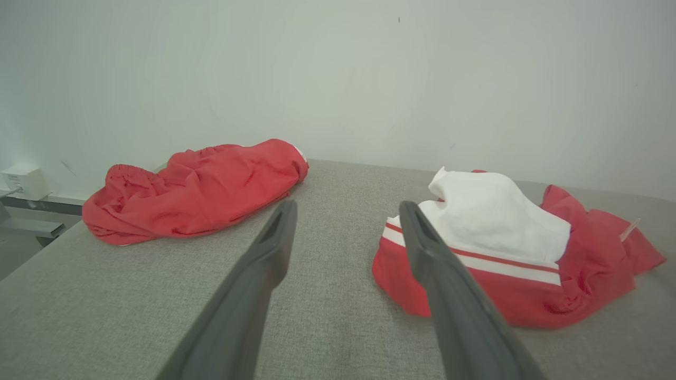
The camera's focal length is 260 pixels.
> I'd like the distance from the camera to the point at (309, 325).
197 mm
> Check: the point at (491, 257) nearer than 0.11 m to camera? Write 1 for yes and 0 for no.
0
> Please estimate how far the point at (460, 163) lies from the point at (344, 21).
420 mm
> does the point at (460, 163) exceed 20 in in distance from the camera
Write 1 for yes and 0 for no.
1
